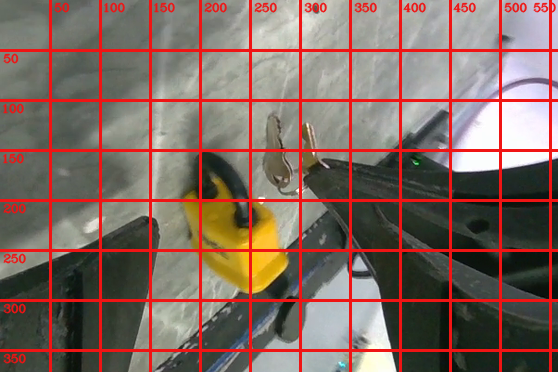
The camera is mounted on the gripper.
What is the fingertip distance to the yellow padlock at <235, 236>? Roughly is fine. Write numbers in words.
One inch.
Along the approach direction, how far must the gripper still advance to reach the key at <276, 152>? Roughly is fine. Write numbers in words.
Two inches.
